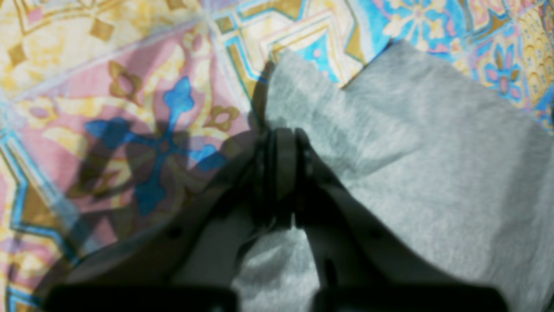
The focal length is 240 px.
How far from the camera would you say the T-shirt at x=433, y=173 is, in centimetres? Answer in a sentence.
The distance between the lens and the T-shirt at x=433, y=173 is 19.4 centimetres.

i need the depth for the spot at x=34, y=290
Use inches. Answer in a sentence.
Looking through the camera, the spot at x=34, y=290 is about 3.9 inches away.

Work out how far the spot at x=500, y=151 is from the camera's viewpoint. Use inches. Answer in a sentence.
The spot at x=500, y=151 has a depth from the camera of 9.0 inches.

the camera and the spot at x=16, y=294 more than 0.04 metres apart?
Yes

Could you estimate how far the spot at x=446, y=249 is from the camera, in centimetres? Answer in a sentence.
The spot at x=446, y=249 is at a depth of 19.8 centimetres.

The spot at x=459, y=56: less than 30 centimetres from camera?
Yes

